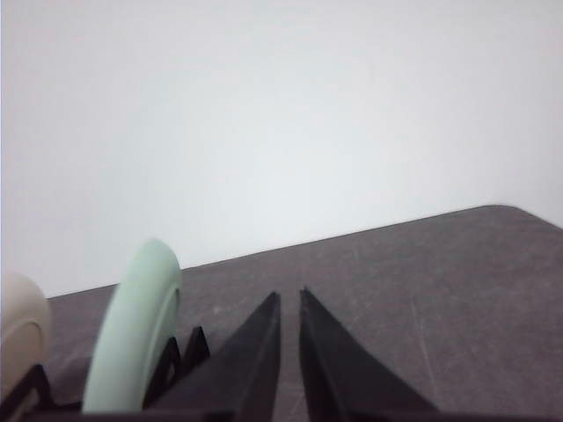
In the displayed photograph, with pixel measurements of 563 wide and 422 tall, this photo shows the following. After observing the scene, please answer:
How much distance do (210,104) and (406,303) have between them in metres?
0.457

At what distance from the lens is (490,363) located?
389 mm

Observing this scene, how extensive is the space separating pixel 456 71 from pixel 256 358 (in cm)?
72.9

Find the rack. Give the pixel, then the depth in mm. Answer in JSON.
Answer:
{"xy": [175, 360], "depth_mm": 383}

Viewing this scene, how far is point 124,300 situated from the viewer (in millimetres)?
284

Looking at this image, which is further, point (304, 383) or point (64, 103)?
point (64, 103)

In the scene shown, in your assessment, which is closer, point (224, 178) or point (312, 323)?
point (312, 323)

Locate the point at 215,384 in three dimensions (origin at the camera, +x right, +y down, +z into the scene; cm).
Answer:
(-1.4, 3.3, 7.5)

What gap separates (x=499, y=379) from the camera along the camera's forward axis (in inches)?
14.46

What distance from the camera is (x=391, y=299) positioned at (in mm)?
533

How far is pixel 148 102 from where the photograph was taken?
2.253ft

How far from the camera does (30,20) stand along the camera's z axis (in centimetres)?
63.9

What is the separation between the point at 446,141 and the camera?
73.5cm

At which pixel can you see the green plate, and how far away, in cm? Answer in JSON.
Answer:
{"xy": [133, 334], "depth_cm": 28.0}

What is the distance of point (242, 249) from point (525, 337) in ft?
1.670

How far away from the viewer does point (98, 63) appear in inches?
26.12

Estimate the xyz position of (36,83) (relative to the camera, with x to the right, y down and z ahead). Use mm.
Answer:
(-425, -214, 671)

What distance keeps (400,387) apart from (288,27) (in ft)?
2.207

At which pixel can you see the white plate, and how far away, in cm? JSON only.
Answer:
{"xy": [20, 334], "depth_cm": 36.8}

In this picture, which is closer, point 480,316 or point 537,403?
point 537,403
